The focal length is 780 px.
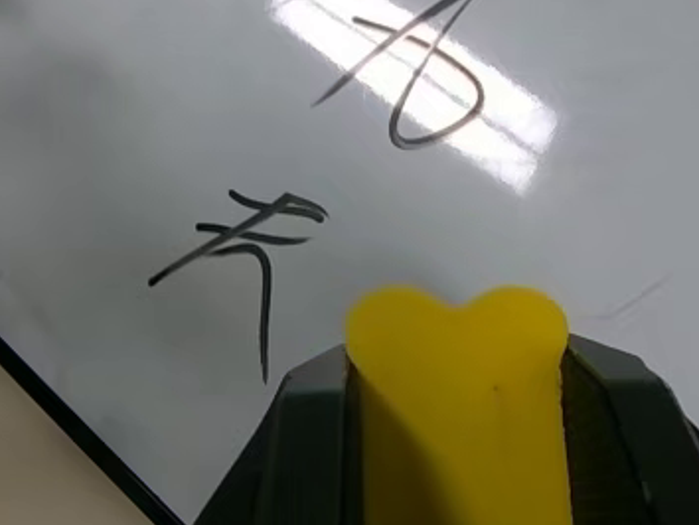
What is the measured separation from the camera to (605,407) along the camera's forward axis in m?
0.077

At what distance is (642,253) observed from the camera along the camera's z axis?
5.66 inches

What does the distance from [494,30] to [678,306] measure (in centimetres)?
6.5

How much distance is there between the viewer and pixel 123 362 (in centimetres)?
17.3

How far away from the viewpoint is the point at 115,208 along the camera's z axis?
0.177 m

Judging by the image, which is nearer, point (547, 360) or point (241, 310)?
point (547, 360)

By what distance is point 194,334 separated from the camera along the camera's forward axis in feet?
0.552

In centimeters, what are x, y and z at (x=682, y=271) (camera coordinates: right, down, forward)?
(6.1, 0.2, 14.1)

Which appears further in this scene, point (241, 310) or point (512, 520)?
point (241, 310)

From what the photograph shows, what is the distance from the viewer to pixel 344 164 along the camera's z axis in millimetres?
163

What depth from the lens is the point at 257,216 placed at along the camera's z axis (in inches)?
6.58

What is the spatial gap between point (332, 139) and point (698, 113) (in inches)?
2.82

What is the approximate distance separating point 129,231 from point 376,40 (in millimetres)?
68

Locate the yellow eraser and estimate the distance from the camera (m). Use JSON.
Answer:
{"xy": [465, 476], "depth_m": 0.087}

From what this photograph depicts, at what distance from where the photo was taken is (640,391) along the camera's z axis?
3.05 inches

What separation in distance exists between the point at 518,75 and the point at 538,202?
0.085 feet

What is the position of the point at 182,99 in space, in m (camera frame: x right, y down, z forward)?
(-0.037, -0.036, 0.176)

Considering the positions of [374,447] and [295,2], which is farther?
[295,2]
